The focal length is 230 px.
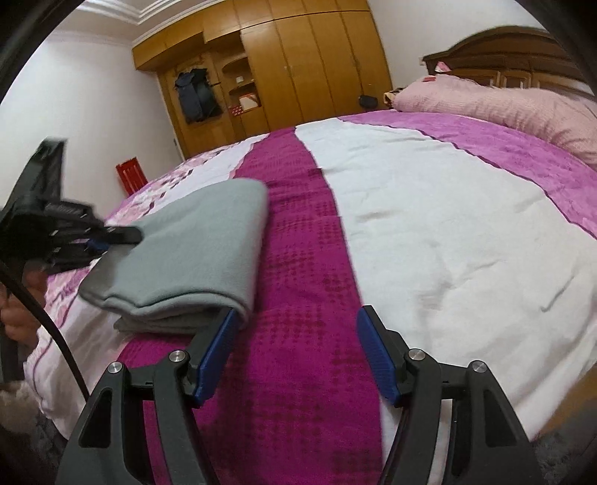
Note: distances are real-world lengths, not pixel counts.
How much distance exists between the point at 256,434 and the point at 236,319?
0.060 meters

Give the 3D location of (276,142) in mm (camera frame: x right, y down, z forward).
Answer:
(-89, -418, 816)

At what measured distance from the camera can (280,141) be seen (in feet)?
2.587

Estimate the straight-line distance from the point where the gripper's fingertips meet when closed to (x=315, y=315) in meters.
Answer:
0.008

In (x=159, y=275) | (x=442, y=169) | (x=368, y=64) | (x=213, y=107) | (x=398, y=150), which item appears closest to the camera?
(x=159, y=275)

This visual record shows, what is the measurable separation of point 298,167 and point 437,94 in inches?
41.96

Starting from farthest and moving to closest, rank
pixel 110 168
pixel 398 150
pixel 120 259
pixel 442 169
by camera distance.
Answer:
pixel 110 168 > pixel 398 150 > pixel 442 169 > pixel 120 259

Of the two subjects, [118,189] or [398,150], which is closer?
[398,150]

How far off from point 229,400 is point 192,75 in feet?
11.971

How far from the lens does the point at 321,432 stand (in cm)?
7.6

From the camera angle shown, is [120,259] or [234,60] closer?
[120,259]

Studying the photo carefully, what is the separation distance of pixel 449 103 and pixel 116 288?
126.3 centimetres

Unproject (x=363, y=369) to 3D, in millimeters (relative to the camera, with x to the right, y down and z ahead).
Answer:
(31, 57, 96)

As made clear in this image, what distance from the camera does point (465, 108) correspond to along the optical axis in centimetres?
63.8

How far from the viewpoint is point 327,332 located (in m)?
0.119

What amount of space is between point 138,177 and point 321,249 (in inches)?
99.07

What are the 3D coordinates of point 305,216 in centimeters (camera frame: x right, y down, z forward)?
(0.6, -3.6, 23.7)

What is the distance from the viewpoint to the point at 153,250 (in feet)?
0.561

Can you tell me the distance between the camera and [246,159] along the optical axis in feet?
2.123

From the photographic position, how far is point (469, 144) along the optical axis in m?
0.361

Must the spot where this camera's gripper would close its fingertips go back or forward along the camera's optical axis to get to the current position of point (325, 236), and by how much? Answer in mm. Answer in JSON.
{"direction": "forward", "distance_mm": 67}

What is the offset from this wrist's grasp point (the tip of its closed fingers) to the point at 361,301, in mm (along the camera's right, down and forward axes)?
(35, -7, 1)

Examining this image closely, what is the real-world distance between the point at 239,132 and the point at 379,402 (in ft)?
10.889

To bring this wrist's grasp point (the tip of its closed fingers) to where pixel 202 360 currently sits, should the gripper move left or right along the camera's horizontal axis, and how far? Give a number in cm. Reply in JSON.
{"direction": "left", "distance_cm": 3.6}

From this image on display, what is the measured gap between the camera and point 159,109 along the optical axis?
2422 millimetres

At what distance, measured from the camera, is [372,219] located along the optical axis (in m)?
0.201
